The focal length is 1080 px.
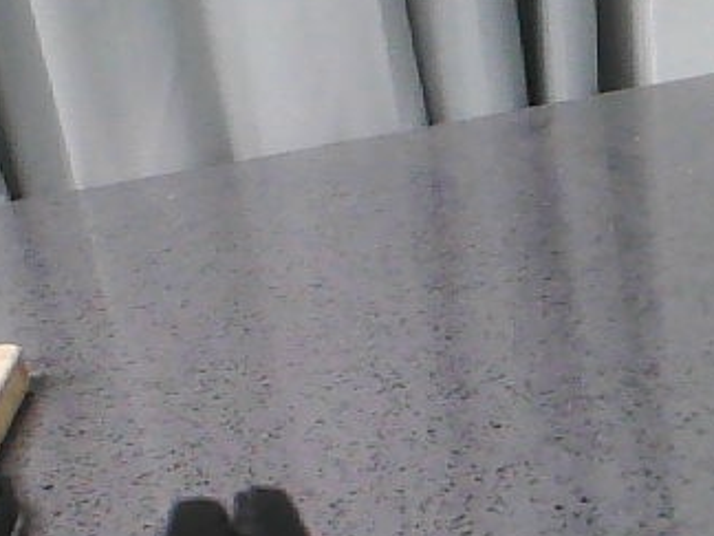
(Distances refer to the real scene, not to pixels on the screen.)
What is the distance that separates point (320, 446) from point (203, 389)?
0.072 meters

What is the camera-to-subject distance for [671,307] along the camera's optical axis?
1.343ft

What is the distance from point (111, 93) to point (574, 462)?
1.608 ft

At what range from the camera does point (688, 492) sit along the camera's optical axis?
29.8 centimetres

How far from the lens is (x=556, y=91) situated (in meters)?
0.747

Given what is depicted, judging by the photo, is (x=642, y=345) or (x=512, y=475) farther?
(x=642, y=345)

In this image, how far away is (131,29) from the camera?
707 millimetres

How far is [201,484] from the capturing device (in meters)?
0.337

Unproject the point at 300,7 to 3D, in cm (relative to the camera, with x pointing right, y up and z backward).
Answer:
(-3.7, 17.1, -71.1)

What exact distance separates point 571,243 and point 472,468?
0.187 meters

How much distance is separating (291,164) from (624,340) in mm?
354

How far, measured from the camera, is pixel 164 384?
0.410m

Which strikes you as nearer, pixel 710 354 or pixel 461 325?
pixel 710 354

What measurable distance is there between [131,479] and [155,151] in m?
0.423

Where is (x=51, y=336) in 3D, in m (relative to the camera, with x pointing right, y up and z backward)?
(-0.139, -0.031, -0.479)

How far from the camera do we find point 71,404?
40.5 centimetres

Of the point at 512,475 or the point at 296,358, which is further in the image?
the point at 296,358

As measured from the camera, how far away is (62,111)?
2.345 ft

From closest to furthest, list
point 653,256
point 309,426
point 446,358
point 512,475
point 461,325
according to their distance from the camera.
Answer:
point 512,475 → point 309,426 → point 446,358 → point 461,325 → point 653,256

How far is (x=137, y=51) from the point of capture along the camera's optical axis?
0.713 meters

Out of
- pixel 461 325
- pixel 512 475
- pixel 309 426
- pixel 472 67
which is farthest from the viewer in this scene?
pixel 472 67

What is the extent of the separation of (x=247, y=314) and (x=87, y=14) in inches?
12.71

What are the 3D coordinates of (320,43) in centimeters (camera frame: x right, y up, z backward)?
(-2.4, 14.9, -71.9)
